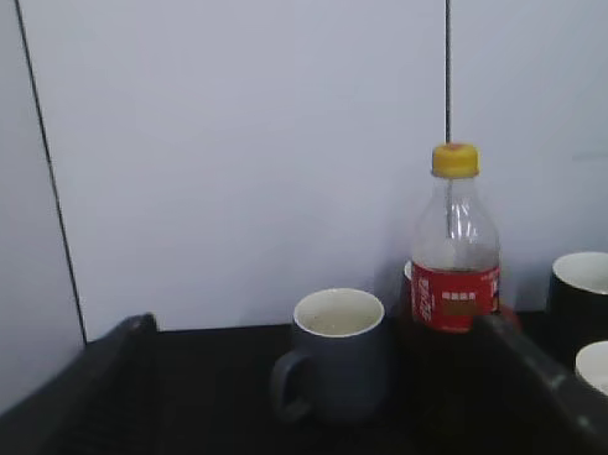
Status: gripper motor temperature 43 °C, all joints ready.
What's the depth to the surface at (67, 37) (centimetres)? Return JSON.
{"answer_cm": 57.4}

For this image, determine the depth of the surface at (429, 371). (Unit: centimetres) Return JSON.
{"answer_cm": 44.3}

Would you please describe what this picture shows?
A dark gray mug with a pale interior stands near a clear plastic bottle with a yellow cap and a red label, with more cups around them and pale panels behind.

Is the gray cup at (338, 355) or is the surface at (538, 124) the farther one from the camera? Return JSON.
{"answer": "surface at (538, 124)"}

Guess how far the surface at (295, 357) is from the lens. (Unit: centimetres) Return JSON.
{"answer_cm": 47.9}

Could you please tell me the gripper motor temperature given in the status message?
The gripper motor temperature is 43 °C.

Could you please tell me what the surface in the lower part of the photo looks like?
It is a dark, nearly black surface.

